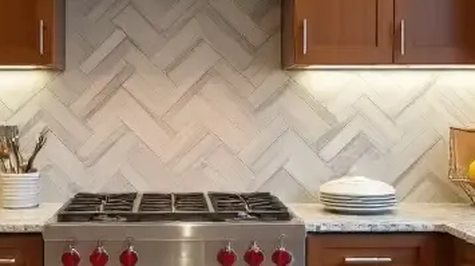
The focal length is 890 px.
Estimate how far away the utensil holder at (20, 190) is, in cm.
312.7
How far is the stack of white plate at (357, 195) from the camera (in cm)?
294.5
